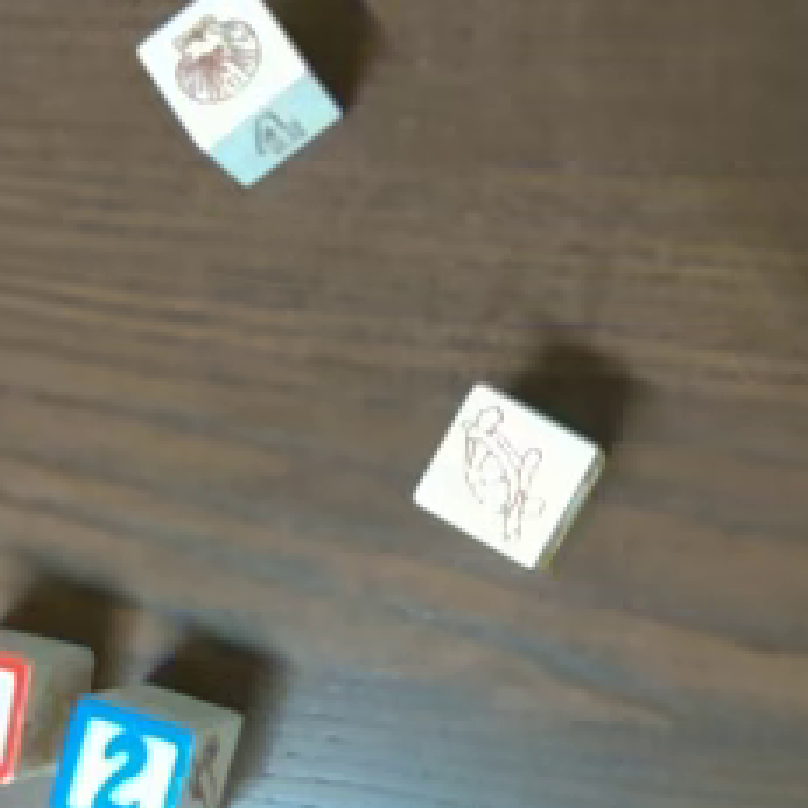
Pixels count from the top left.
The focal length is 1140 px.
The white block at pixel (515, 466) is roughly three centimetres across.
